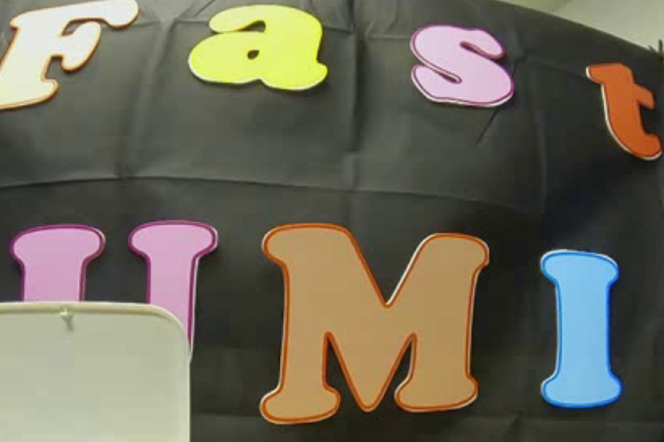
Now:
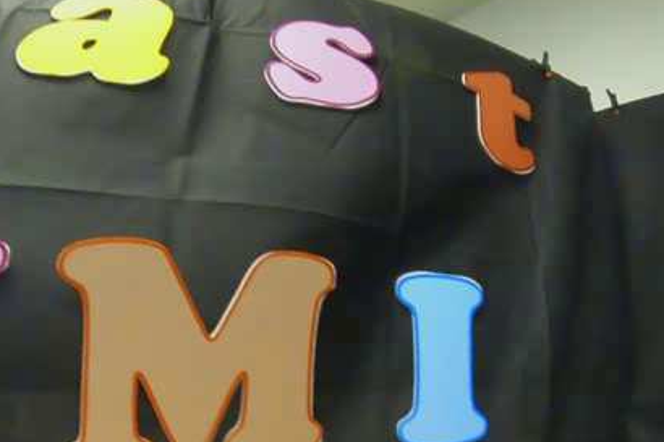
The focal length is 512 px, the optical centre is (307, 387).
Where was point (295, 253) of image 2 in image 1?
[455, 234]
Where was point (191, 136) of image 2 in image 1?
[357, 135]
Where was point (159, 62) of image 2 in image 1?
[318, 69]
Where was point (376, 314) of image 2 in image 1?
[524, 287]
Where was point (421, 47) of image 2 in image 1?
[542, 42]
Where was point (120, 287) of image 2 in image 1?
[314, 263]
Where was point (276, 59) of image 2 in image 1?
[419, 62]
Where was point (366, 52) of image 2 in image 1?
[497, 53]
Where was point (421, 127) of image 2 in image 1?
[553, 118]
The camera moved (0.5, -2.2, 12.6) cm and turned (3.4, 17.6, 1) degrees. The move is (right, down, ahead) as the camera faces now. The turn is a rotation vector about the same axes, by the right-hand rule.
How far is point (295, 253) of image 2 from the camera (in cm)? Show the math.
In image 1: (455, 234)
Lens distortion: too large to triangulate
Estimated depth ≈ 63.3 cm
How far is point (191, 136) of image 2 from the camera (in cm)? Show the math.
In image 1: (357, 135)
Lens distortion: too large to triangulate
Estimated depth ≈ 59.5 cm
